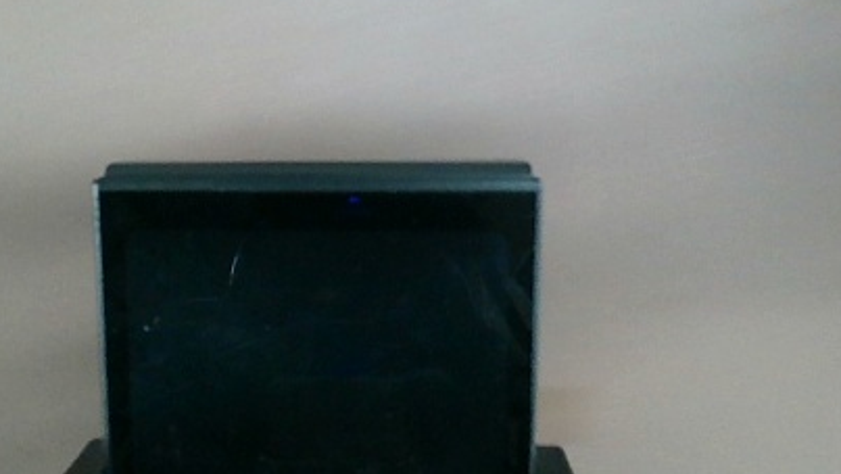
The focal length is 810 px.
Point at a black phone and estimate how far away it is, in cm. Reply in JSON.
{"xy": [318, 324], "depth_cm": 13.8}
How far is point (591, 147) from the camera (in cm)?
29.7
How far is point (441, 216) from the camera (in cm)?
13.4
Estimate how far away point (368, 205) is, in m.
0.134
